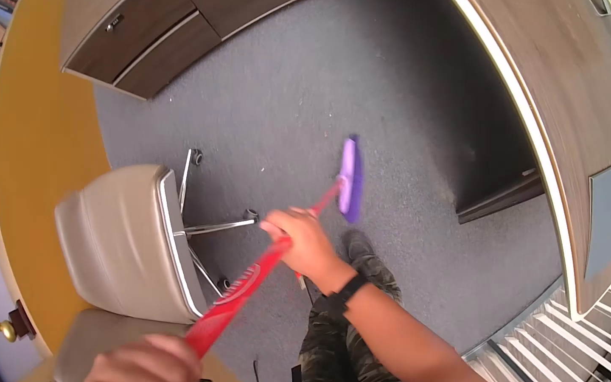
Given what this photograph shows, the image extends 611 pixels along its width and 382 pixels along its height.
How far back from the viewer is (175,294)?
0.525m

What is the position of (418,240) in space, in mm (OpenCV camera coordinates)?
(485, 220, 1049)

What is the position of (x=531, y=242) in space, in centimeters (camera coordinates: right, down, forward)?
(123.0, 30.9, 102.4)

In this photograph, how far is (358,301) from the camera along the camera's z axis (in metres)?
0.330

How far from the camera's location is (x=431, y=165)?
3.395 ft

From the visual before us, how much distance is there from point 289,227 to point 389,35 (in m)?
1.034

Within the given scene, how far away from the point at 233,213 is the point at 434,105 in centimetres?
100.8

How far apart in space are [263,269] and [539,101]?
492 mm

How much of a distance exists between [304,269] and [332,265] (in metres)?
0.040

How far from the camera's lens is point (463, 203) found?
40.38 inches

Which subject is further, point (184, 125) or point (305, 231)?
point (184, 125)

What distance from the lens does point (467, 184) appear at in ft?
3.310

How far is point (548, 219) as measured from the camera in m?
1.022

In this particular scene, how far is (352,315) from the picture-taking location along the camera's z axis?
1.084 ft

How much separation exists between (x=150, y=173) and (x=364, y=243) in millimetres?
774

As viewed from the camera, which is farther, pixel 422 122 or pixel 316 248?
pixel 422 122

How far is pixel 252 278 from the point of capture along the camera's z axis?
257 millimetres

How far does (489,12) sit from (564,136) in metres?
0.259

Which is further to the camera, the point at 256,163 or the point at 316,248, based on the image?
the point at 256,163

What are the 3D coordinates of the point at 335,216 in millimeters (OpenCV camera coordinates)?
(119, 102, 1044)

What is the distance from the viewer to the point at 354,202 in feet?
3.444
